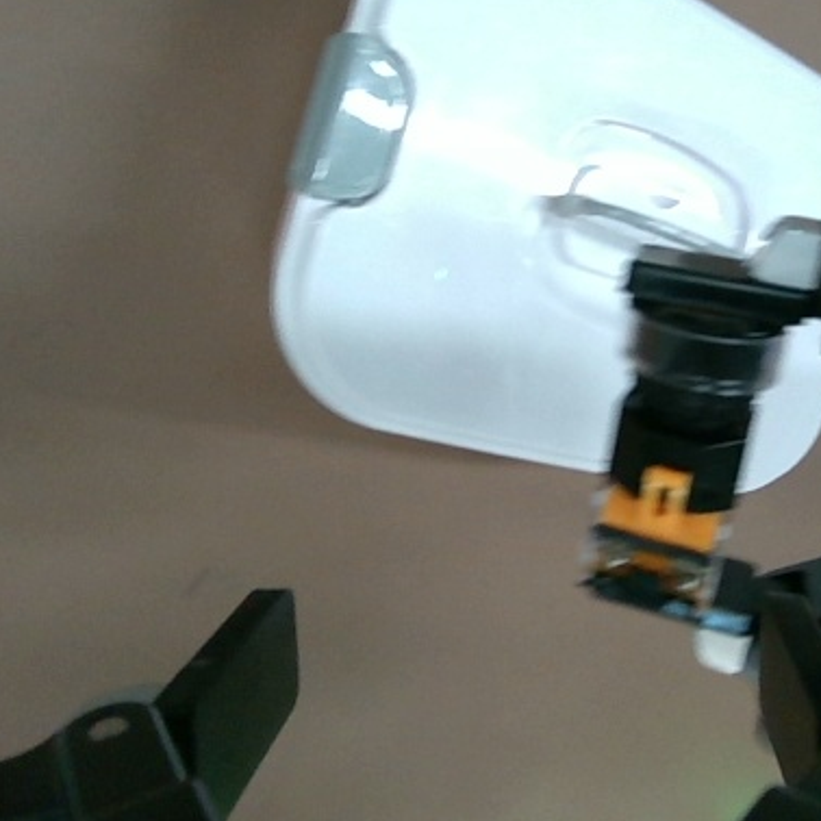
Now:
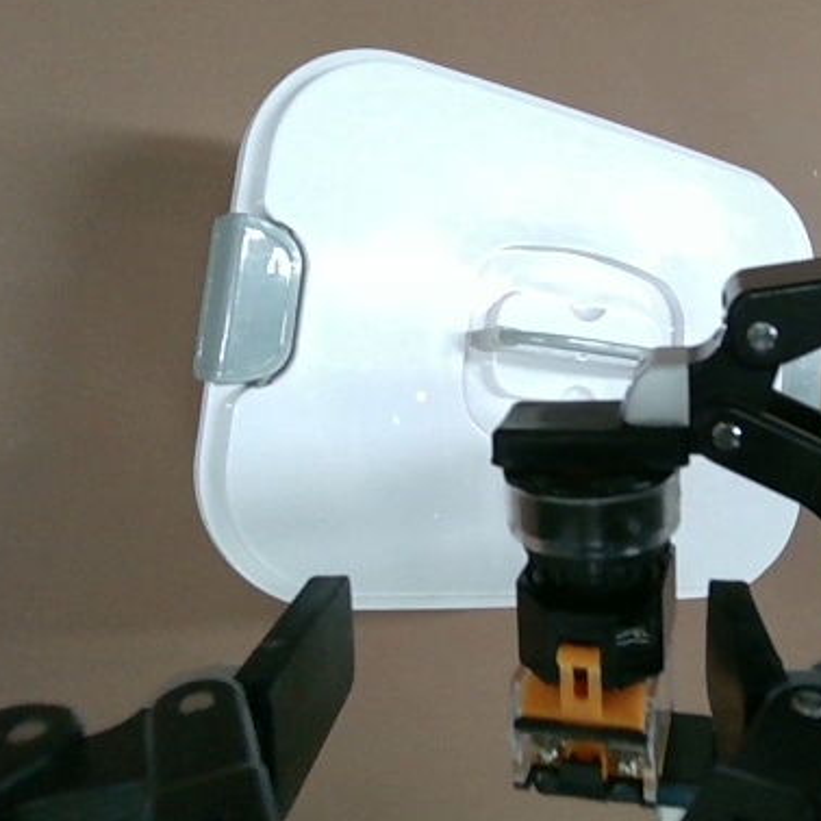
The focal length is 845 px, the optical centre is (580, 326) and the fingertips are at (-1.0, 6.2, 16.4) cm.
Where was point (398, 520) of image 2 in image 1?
[458, 359]
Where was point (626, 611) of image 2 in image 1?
[716, 446]
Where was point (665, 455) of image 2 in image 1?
[782, 312]
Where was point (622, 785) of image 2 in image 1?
[675, 602]
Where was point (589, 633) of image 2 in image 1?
[680, 459]
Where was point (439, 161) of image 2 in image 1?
[553, 21]
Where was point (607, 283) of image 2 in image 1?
[684, 175]
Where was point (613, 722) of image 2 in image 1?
[683, 542]
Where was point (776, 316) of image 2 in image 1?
out of view
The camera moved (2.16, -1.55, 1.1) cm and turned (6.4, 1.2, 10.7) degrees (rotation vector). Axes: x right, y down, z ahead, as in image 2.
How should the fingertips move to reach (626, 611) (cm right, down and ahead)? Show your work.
In image 1: (716, 446)
Lens distortion: small
Without the rotation = (716, 446) rotated by (-6.4, -1.2, -10.7) degrees = (730, 517)
Parallax in x = 730 - 626 = 104 px
Pixels from centre = 730 - 580 = 150 px
Depth = (focal length · move right - pixels from centre · move ahead) / parallax = (845 · 2.16 - 150 · 1.1) / 104 = (1825.2 - 165) / 104 = 1660.2 / 104 = 16.0 cm
Right of the camera = (x - centre x) · depth / focal length = (626 - 580) · 16.0 / 845 = 0.9 cm
Down from the camera = (y - centre y) · depth / focal length = (611 - 326) · 16.0 / 845 = 5.4 cm
From the fingertips = (right, down, depth) - fingertips = (0.9, 5.4, 16.0) - (-1.0, 6.2, 16.4) = (1.9, -0.8, -0.4) cm
Is that point where the fingertips would close? yes
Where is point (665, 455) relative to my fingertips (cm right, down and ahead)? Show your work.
In image 1: (782, 312)
Lens distortion: small
Without the rotation = (782, 312) rotated by (-6.4, -1.2, -10.7) degrees = (767, 370)
Parallax in x = 767 - 665 = 102 px
Pixels from centre = 767 - 580 = 187 px
Depth = (focal length · move right - pixels from centre · move ahead) / parallax = (845 · 2.16 - 187 · 1.1) / 102 = (1825.2 - 205.7) / 102 = 1619.5 / 102 = 15.9 cm
Right of the camera = (x - centre x) · depth / focal length = (665 - 580) · 15.9 / 845 = 1.6 cm
Down from the camera = (y - centre y) · depth / focal length = (455 - 326) · 15.9 / 845 = 2.4 cm
From the fingertips = (right, down, depth) - fingertips = (1.6, 2.4, 15.9) - (-1.0, 6.2, 16.4) = (2.6, -3.8, -0.5) cm
Is that point where the fingertips would close? no
